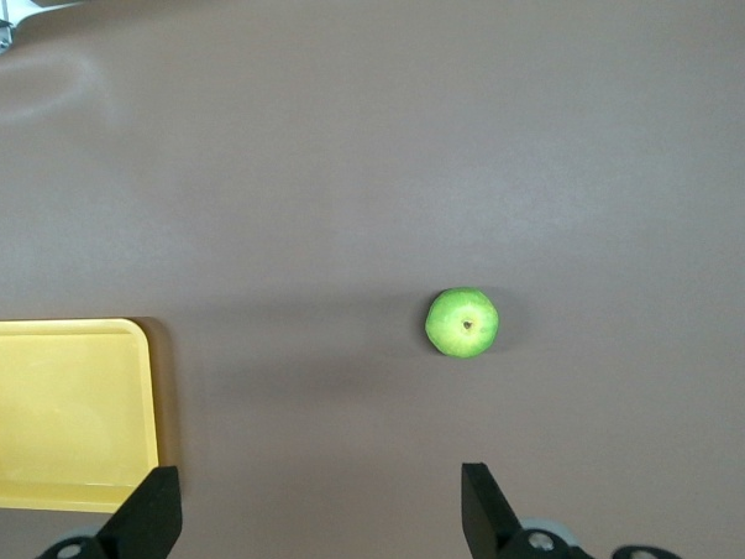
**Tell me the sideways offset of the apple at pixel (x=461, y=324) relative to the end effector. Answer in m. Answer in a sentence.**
I need to move sideways to line up with the apple at pixel (x=461, y=324), and the move is 0.127 meters right.

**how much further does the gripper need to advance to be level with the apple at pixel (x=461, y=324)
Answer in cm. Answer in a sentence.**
Along the tool axis, the apple at pixel (x=461, y=324) sits beyond the tool tip by 33.2 centimeters.

